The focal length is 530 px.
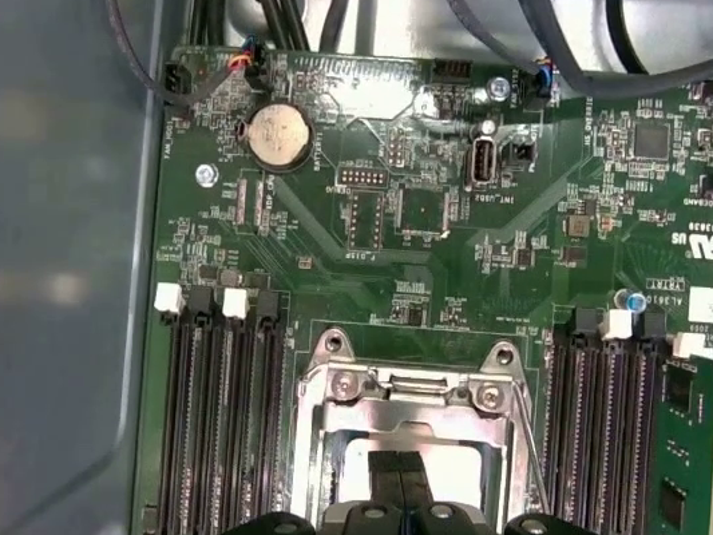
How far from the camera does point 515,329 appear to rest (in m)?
0.174

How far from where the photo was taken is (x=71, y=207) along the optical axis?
5.23 inches

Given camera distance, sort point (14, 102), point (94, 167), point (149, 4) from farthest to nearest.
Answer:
point (149, 4) > point (94, 167) > point (14, 102)

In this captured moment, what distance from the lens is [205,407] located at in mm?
174

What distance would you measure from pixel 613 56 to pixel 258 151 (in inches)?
5.07

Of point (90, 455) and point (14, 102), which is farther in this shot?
point (90, 455)

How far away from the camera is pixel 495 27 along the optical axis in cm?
18.6

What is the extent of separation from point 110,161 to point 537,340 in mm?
142

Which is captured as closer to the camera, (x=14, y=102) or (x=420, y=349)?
(x=14, y=102)

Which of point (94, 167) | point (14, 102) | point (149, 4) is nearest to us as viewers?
point (14, 102)

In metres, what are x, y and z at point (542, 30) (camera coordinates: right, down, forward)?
(0.047, -0.060, 0.132)

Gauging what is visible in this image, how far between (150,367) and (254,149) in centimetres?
7.9

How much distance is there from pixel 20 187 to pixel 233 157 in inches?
2.88

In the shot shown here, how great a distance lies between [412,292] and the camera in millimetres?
175

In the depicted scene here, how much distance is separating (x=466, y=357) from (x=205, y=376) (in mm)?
85

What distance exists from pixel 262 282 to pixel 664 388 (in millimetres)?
131

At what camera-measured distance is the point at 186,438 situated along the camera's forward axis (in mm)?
175

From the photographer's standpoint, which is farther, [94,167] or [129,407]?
[129,407]

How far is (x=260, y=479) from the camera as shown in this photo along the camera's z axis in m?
0.175

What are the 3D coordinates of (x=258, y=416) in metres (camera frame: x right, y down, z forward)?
(-0.032, 0.048, 0.174)

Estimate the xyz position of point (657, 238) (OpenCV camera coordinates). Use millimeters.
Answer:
(99, -9, 172)

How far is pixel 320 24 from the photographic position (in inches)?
7.49

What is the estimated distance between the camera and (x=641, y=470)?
0.551 ft
